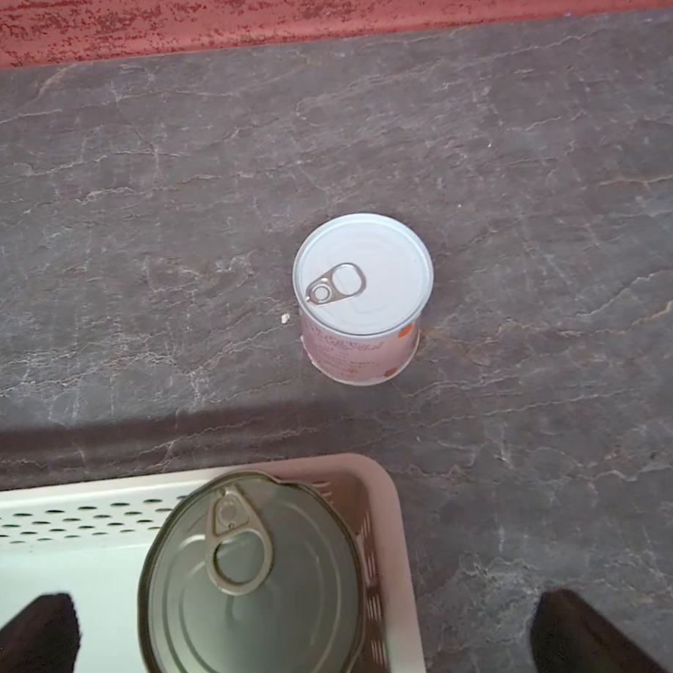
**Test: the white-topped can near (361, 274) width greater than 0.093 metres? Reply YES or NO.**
NO.

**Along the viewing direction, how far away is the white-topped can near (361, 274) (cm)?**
27.0 centimetres.

